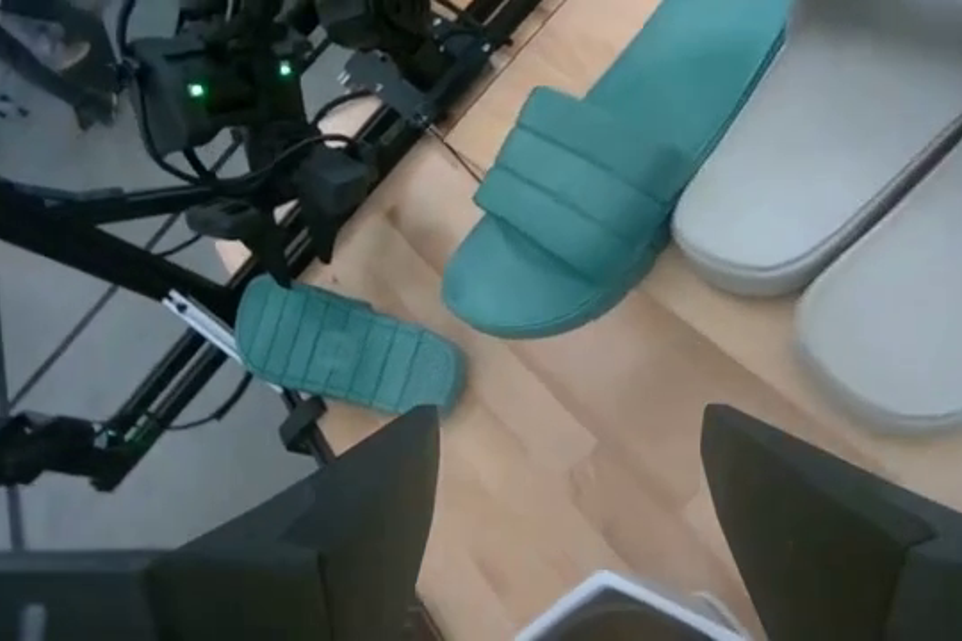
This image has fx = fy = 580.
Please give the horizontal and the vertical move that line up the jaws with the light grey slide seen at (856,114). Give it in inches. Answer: 5.7 inches right / 2.1 inches up.
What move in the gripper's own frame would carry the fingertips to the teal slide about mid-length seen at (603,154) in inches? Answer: 1.1 inches right / 1.4 inches up / 7.8 inches forward.
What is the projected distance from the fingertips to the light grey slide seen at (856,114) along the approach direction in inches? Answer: 7.5 inches.
